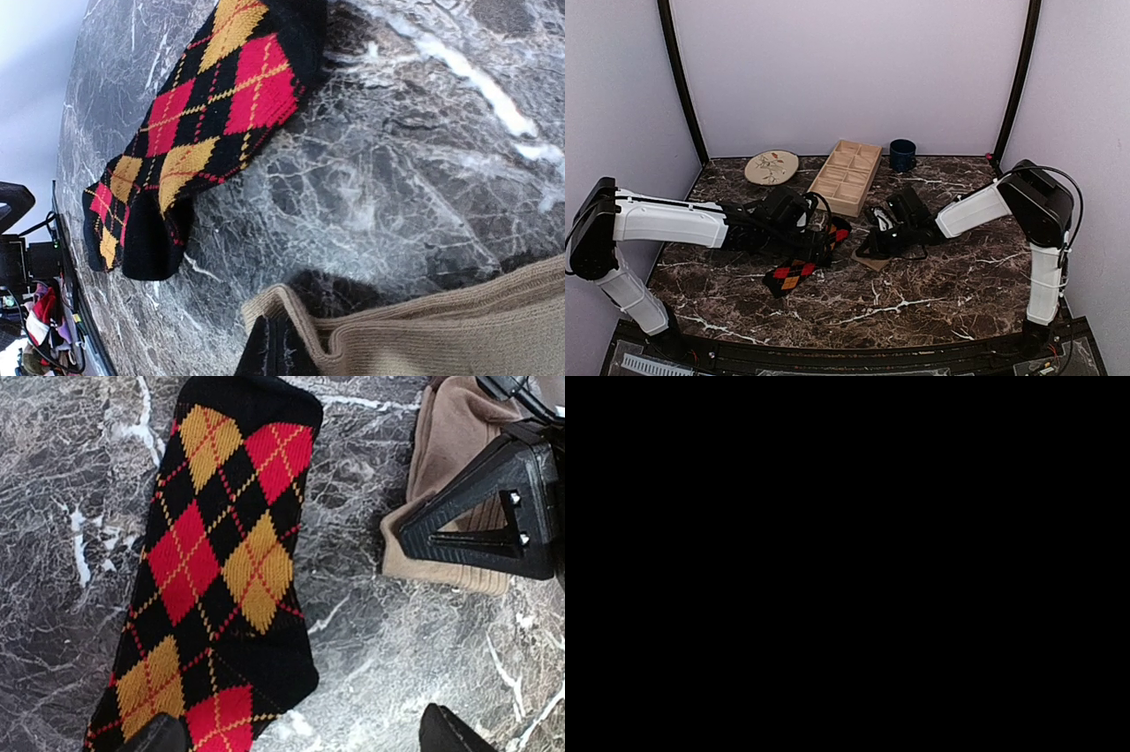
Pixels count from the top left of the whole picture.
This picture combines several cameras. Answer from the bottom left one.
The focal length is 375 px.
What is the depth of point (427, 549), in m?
0.181
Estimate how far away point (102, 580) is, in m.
0.165
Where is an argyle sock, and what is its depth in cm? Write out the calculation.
Position in the image: (216, 586)
Edge pixels: (137, 573), (304, 622)
Size in pixels = √((304 - 137)² + (622 - 573)²) = 174 px
Actual size ≈ 8.2 cm
Depth = focal length × actual size / size in pixels = 375 × 8.2 / 174 = 17.7 cm
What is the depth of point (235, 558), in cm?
17.4
